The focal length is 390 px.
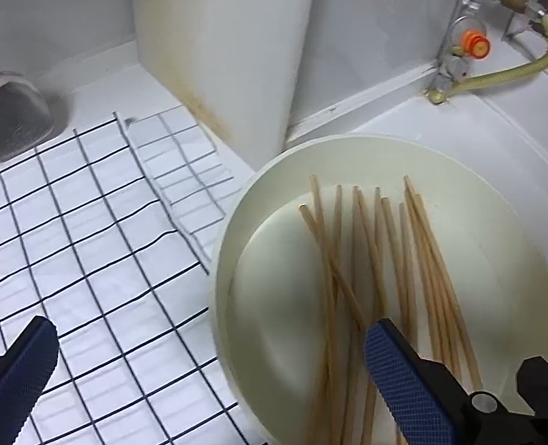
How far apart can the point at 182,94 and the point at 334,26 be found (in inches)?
8.01

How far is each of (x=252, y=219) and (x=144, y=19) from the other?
0.299 metres

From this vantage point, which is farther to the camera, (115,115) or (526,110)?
(526,110)

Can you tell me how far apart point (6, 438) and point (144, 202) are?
0.305 metres

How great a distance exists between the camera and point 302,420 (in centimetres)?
24.2

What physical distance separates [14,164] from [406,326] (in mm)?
402

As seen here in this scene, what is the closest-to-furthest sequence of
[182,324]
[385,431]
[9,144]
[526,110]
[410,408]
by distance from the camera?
[410,408]
[385,431]
[182,324]
[9,144]
[526,110]

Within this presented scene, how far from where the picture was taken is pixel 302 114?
377mm

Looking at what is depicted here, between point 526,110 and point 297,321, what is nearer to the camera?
point 297,321

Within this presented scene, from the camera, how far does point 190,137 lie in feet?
1.285

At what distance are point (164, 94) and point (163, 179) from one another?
0.144 meters

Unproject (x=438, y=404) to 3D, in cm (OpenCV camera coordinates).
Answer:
(3.7, 3.9, 7.1)

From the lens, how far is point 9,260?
296 mm

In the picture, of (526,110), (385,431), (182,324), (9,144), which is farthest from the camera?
(526,110)

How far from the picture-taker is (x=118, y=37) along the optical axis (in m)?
0.437

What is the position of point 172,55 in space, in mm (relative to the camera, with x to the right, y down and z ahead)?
(-112, -191, 398)

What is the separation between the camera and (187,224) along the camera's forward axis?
343 millimetres

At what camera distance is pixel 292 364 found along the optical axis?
265 mm

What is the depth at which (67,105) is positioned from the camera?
1.386 feet

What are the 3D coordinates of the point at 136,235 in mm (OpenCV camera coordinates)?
(-122, 12, 326)

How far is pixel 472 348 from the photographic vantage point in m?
0.287

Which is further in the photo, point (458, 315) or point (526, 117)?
point (526, 117)

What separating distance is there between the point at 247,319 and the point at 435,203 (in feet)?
0.723
